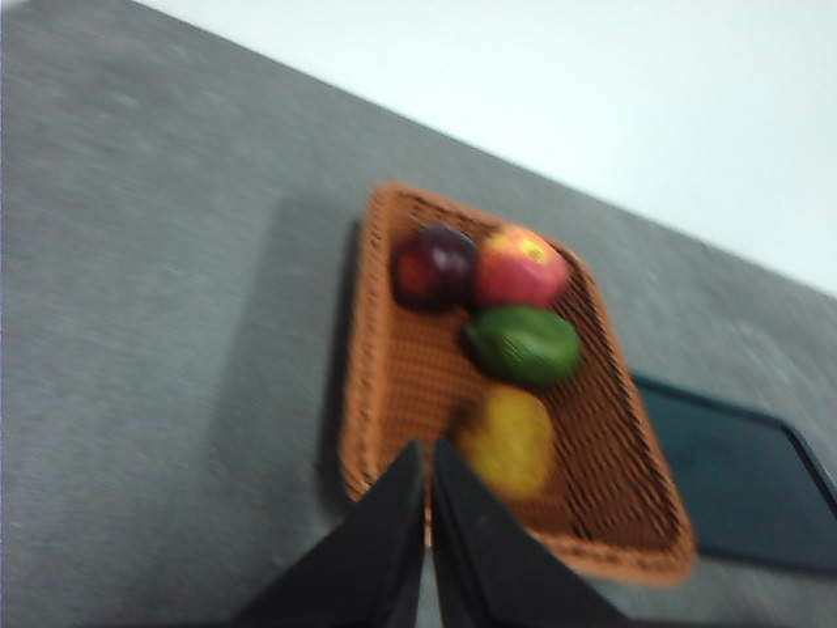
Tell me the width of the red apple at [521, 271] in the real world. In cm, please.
6.7

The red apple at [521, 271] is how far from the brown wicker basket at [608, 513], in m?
0.169

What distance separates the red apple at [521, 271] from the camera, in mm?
422

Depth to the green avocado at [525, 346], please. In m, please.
0.392

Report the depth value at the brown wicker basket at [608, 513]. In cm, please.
35.0

